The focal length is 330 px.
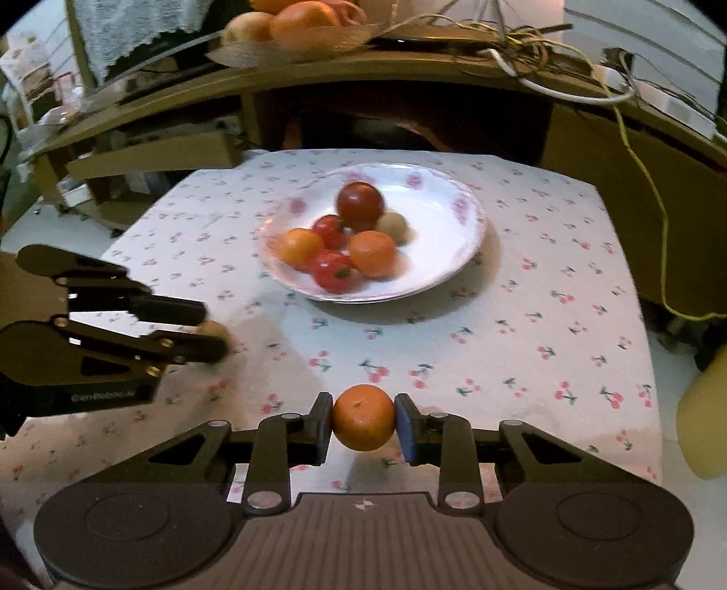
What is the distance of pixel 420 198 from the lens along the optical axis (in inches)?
11.70

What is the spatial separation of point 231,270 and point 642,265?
20.50 inches

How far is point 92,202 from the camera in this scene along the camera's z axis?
750mm

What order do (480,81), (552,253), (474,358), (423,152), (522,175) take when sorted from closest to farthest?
(474,358) < (552,253) < (480,81) < (522,175) < (423,152)

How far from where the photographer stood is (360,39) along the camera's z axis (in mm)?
316

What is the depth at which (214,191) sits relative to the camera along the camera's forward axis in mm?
383

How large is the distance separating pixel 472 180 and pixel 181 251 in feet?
1.04

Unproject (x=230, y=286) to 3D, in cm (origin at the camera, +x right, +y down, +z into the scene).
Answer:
(-11.6, -2.9, 27.3)

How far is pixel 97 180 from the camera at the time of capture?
695 mm

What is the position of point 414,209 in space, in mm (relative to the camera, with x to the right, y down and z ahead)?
(45, -101, 294)

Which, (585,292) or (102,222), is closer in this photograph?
(585,292)

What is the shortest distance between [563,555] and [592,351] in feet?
0.67

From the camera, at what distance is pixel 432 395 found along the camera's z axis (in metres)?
0.19

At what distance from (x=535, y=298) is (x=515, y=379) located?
7.2 centimetres

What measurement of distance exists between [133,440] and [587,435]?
11.74 inches

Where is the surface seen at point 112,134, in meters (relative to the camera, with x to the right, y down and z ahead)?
(-0.540, -0.397, 0.480)

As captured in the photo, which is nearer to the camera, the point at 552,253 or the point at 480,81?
the point at 552,253

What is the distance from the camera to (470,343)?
213mm

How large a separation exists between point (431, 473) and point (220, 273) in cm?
24.0

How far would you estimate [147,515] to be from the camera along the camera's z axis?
0.04 m

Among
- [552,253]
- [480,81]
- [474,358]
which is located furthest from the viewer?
[480,81]

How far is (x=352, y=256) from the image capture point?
23.6 cm

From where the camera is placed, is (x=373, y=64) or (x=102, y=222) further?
(x=102, y=222)
